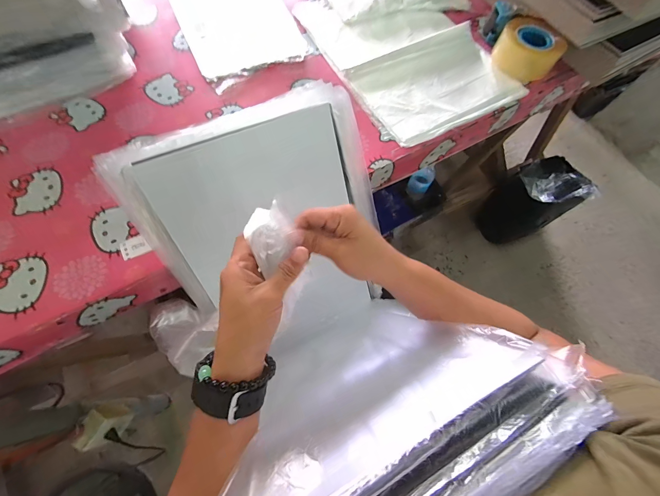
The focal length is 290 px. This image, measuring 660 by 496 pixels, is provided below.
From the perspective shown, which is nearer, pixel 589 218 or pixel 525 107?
pixel 525 107

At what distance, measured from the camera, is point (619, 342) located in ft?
4.08

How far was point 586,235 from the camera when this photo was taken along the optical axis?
143.5 cm

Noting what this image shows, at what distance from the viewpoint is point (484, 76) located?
603 mm

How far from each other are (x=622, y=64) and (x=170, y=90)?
3.420 ft

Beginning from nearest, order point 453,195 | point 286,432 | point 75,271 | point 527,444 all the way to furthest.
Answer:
1. point 527,444
2. point 286,432
3. point 75,271
4. point 453,195

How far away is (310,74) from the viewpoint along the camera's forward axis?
596 mm

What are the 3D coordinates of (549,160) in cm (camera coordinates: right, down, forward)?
(90.2, -35.8, 120.3)

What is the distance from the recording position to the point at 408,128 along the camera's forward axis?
1.799 feet

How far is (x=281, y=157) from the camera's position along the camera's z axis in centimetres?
39.8

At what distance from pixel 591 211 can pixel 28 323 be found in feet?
6.74

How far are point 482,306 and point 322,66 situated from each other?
1.812ft

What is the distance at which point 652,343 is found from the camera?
4.106ft

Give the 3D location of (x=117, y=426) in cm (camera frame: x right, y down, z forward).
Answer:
(-54.9, 46.3, 75.9)

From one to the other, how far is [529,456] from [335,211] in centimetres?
22.6

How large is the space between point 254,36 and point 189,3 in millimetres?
177

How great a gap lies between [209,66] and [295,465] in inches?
26.37

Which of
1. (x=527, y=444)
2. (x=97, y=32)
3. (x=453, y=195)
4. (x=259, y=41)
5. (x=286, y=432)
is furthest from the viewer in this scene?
(x=453, y=195)

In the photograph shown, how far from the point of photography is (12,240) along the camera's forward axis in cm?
42.7

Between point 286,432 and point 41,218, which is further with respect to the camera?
point 41,218

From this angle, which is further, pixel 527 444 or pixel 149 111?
pixel 149 111

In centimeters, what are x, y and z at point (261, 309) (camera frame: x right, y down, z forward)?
(-5.6, 5.0, 23.8)

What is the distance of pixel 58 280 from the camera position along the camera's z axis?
417 mm
